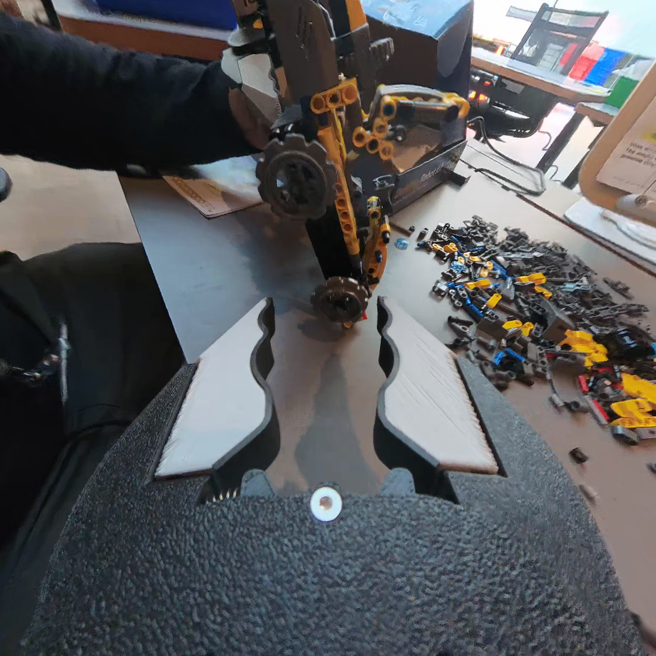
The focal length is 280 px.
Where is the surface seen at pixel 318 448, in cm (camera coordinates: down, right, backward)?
(7.6, -0.6, -17.4)

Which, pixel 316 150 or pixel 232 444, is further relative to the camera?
pixel 316 150

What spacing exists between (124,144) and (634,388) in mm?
549

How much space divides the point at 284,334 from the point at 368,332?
0.072 m

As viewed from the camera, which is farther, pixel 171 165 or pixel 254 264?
pixel 171 165

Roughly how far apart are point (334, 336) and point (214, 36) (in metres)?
0.694

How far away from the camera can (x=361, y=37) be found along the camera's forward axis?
125 mm

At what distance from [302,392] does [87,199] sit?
178.0cm

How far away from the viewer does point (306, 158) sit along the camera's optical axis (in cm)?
12.1

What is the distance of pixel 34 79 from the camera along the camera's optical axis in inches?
9.95

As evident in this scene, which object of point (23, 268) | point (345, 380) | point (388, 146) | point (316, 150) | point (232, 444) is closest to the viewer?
point (232, 444)

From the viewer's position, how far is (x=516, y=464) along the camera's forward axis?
6.3 centimetres

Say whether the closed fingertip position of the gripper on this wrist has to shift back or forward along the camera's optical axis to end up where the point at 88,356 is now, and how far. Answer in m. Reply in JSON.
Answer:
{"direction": "forward", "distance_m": 0.136}

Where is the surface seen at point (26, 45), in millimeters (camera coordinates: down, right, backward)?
(-252, -269, -246)

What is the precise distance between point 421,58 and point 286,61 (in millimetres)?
226

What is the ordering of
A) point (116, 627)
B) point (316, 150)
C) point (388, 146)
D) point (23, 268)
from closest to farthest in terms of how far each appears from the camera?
point (116, 627)
point (316, 150)
point (388, 146)
point (23, 268)

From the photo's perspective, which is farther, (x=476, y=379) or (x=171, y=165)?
(x=171, y=165)

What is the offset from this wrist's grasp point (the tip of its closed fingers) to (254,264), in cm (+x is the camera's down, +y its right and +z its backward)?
(-4.8, -7.2, -11.7)

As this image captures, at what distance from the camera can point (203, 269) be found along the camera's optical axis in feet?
0.836

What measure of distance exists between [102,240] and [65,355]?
4.085 ft

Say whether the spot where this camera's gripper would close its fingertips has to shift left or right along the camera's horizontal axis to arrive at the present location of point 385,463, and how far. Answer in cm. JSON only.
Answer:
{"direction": "right", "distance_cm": 1.7}

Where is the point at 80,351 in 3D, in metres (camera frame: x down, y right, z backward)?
(0.024, -0.259, -0.287)

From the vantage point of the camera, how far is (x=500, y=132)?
6.615 feet

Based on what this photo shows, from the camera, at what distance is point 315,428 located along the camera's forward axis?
181 mm

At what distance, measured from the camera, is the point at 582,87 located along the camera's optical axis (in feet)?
4.686

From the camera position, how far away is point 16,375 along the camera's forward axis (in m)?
0.212

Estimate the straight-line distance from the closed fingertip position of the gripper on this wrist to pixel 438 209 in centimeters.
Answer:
34.5
